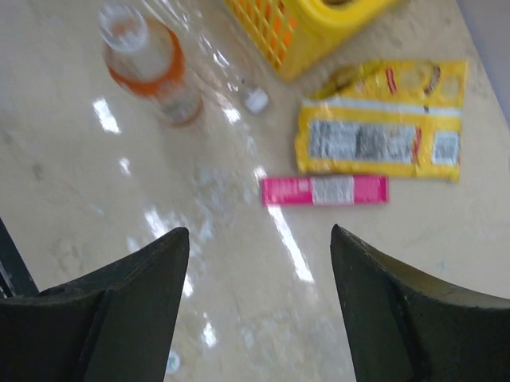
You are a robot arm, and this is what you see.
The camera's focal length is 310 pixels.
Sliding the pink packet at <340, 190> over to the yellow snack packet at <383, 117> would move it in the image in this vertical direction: up.
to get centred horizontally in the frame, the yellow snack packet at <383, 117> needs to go left.
